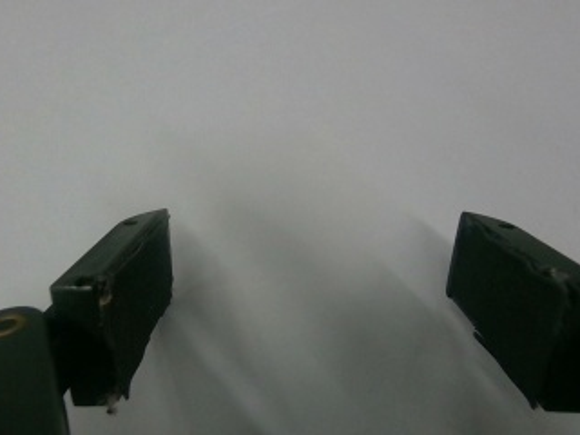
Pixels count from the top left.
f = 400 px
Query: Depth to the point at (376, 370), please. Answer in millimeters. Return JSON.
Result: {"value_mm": 117}
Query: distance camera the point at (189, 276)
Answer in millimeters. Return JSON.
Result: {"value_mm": 123}
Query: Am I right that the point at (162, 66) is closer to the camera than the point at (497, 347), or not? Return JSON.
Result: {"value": false}
